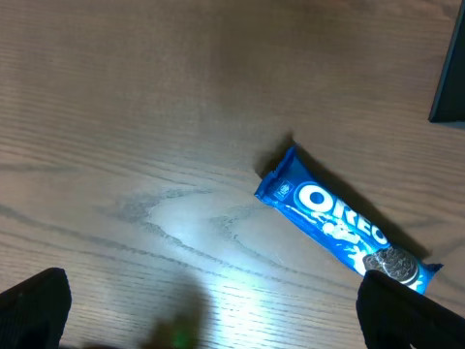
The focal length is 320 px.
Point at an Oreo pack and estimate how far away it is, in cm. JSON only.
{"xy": [291, 192], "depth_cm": 26.6}
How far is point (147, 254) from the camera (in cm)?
32.2
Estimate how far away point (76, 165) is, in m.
0.314
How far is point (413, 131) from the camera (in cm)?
28.9
